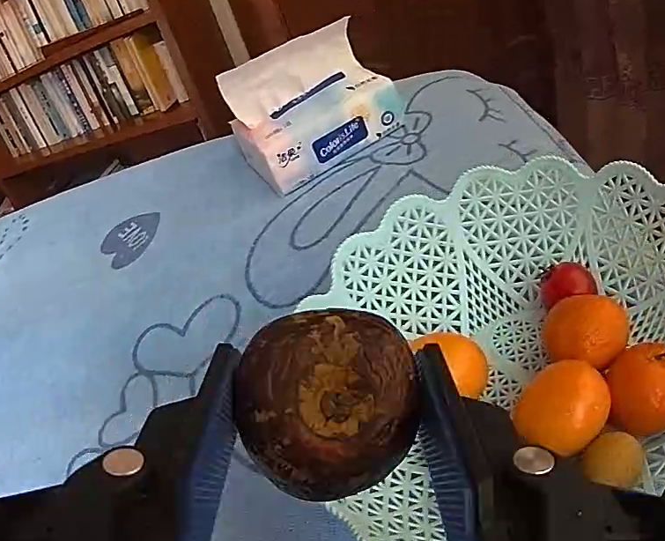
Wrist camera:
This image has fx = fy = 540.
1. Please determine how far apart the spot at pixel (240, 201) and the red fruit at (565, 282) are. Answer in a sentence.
That's roughly 28.3 centimetres.
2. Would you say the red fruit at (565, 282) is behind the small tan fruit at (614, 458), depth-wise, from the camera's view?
Yep.
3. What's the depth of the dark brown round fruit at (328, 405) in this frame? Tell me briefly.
10.5 centimetres from the camera.
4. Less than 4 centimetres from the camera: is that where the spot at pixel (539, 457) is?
Nope.
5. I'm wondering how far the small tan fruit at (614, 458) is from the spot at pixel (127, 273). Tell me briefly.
Around 36.8 centimetres.
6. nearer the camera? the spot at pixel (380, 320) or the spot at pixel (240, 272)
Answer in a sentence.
Pretty sure it's the spot at pixel (380, 320).
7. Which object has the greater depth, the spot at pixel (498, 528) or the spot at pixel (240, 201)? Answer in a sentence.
The spot at pixel (240, 201) is further.
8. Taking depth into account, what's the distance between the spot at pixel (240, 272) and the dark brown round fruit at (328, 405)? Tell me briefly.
Estimated: 27.2 centimetres.
